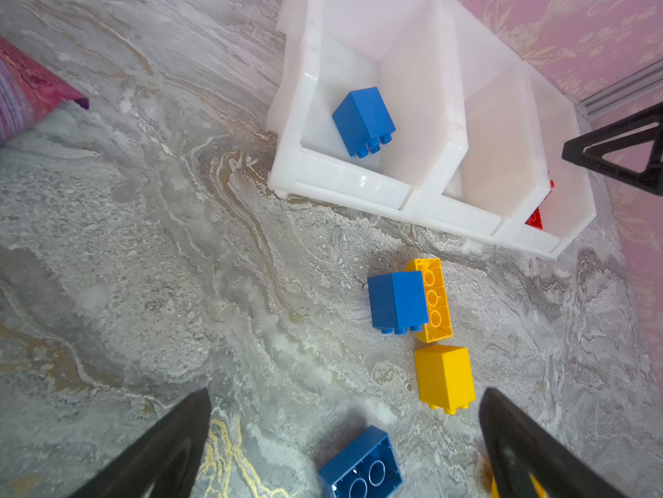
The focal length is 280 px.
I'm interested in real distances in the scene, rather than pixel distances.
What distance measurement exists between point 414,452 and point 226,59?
12.62 inches

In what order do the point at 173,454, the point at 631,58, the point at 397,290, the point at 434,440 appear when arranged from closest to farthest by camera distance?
the point at 173,454, the point at 397,290, the point at 434,440, the point at 631,58

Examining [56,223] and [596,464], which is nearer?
[56,223]

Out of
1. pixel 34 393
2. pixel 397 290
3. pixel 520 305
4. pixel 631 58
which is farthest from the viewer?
pixel 631 58

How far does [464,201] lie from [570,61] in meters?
0.508

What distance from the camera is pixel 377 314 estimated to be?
0.726 feet

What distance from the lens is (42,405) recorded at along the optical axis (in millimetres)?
135

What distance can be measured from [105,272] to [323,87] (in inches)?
8.16

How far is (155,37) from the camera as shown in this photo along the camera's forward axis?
0.190 meters

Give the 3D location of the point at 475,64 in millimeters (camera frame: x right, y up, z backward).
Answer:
(152, 181, -283)

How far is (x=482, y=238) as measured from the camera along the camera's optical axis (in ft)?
0.885

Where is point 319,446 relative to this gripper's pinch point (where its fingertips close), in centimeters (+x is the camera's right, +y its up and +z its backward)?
(-1.3, -7.5, -9.4)

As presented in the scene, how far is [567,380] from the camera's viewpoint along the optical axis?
1.156 feet

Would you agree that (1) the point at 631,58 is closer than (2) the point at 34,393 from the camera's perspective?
No

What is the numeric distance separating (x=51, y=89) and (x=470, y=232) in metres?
0.301

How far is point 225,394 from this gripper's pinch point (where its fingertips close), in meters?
0.105

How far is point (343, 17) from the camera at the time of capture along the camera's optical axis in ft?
0.805

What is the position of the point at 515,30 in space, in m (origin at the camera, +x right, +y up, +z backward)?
(0.331, 0.367, -0.479)

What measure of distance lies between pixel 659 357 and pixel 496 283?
0.554 metres

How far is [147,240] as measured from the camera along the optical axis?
0.166m

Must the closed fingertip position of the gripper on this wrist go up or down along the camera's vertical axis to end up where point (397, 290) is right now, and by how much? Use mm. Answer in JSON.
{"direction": "up", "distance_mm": 20}

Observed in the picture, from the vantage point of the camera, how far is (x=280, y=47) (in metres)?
0.236

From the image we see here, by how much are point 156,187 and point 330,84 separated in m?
0.168

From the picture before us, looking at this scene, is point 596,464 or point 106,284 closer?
point 106,284

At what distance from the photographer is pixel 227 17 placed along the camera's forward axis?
218 mm

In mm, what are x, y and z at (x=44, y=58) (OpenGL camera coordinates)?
(-157, 98, -160)

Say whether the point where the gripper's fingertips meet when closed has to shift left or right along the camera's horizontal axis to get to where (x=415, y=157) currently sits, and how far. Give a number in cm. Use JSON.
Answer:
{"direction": "right", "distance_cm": 6.3}
